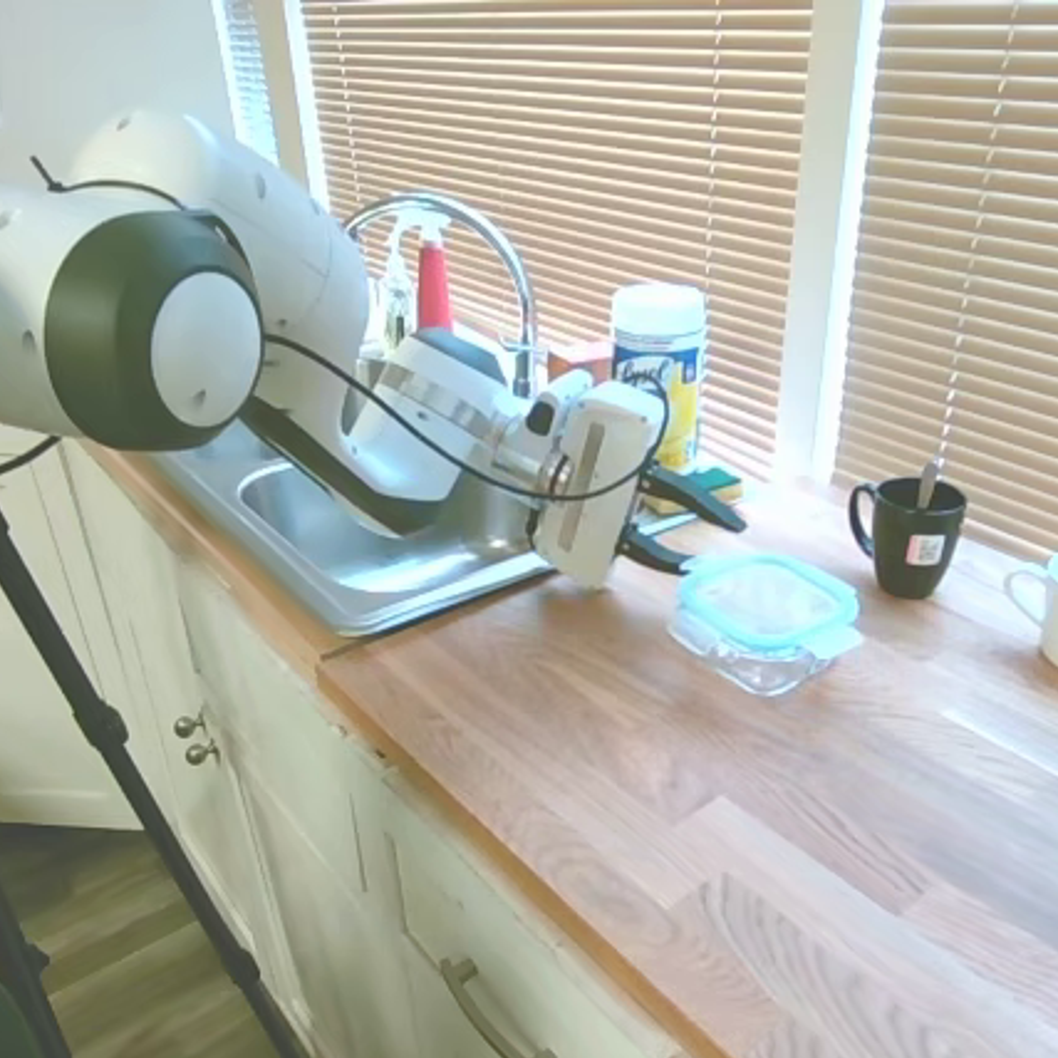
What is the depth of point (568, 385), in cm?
83.3
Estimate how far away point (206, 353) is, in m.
0.61
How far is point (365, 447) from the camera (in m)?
0.79
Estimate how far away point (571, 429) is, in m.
0.84
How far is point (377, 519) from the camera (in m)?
0.79
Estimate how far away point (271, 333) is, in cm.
59.9
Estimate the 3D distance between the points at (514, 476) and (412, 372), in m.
0.13
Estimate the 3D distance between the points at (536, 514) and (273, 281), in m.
0.39
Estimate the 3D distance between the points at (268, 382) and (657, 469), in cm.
33.8
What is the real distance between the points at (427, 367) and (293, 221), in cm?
20.7
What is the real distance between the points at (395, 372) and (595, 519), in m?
0.22
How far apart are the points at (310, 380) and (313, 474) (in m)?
0.09
